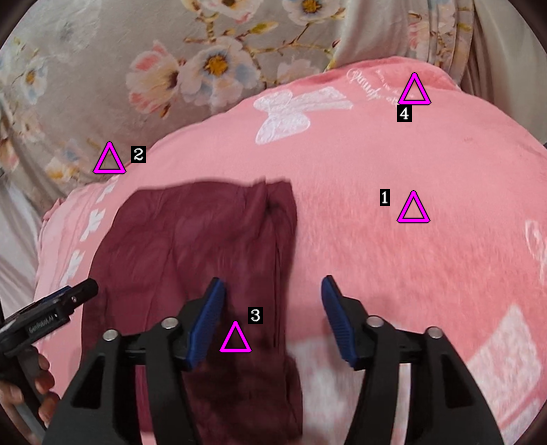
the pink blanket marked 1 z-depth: 7 in
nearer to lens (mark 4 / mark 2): mark 4
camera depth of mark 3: 5 in
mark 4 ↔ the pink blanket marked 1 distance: 17 in
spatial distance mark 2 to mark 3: 30 in
